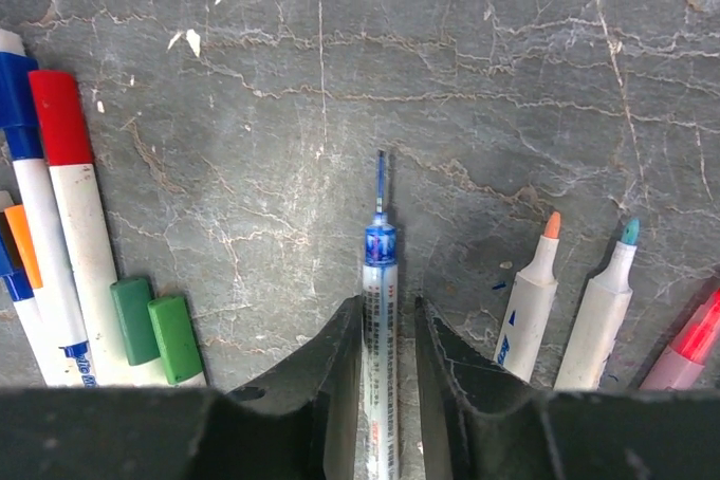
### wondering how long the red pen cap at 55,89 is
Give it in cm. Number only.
3.0

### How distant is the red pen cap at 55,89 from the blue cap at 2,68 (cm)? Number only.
1.7

